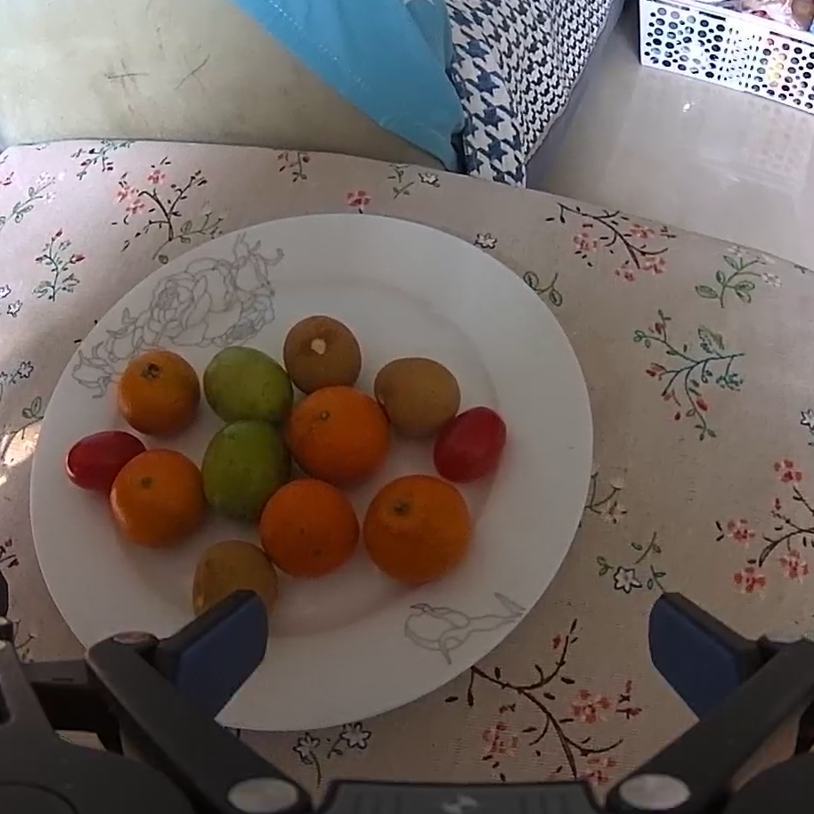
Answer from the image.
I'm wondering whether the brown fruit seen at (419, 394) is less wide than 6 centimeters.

yes

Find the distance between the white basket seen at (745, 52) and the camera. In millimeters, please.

about 892 millimeters

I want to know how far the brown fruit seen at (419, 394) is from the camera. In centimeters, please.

about 21.5 centimeters

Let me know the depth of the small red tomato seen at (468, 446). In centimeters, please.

about 21.1 centimeters

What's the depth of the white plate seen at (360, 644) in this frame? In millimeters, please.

about 190 millimeters

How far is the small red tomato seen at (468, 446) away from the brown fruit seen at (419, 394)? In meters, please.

about 0.023 meters

